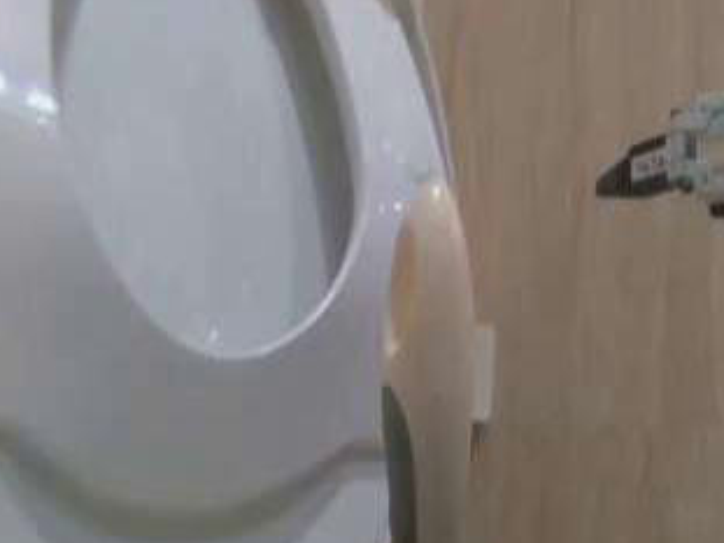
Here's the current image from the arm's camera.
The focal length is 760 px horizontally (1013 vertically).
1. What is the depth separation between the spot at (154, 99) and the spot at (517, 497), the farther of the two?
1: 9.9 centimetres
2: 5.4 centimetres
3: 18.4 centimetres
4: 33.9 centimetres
4
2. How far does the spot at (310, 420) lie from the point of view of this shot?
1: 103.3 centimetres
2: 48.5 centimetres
2
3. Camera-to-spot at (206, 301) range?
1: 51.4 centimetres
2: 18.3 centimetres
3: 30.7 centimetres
1
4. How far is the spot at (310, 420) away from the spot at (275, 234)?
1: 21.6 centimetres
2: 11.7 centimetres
2
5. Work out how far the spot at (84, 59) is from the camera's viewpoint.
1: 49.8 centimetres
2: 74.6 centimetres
1
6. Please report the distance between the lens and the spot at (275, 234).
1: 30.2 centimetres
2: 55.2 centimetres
2
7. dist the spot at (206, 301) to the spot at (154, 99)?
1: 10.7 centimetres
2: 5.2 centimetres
1
